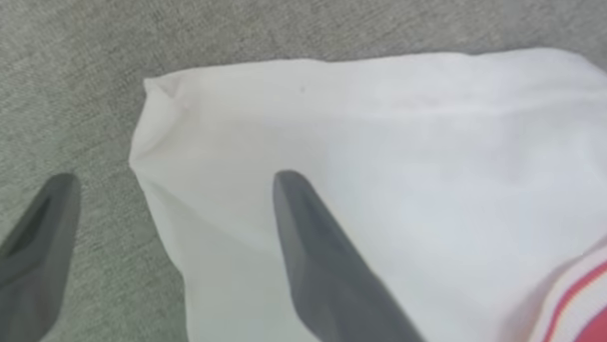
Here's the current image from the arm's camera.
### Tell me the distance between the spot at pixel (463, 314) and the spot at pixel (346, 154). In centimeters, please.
Around 5.7 cm.

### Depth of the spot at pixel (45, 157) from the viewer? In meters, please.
Around 0.126 m.

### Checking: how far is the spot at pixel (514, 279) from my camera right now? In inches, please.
Around 6.2 in.

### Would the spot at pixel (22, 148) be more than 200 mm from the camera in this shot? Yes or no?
No.

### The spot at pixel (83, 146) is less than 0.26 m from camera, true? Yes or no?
Yes.

